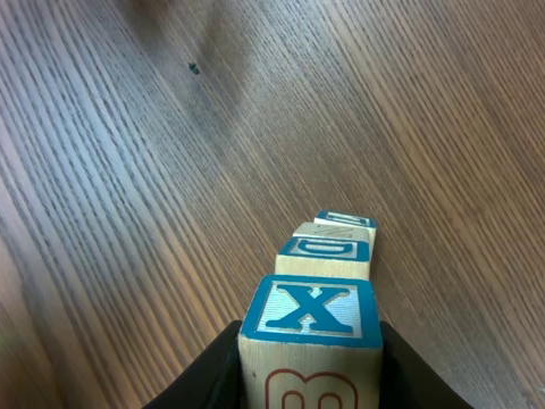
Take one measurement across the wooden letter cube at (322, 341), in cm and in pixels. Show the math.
Physical size ≈ 3.0 cm
Opposite edges: (239, 341), (382, 341)
Size in the image = 382 − 239 = 143 px
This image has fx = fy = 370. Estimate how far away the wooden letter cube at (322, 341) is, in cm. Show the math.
Depth = focal length × physical size ÷ size in the image = 370 × 3.0 ÷ 143 = 7.8 cm
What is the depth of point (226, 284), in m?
0.22
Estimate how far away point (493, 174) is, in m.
0.19
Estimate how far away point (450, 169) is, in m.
0.19
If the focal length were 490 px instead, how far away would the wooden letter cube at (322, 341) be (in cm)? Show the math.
Depth = focal length × physical size ÷ size in the image = 490 × 3.0 ÷ 143 = 10.3 cm
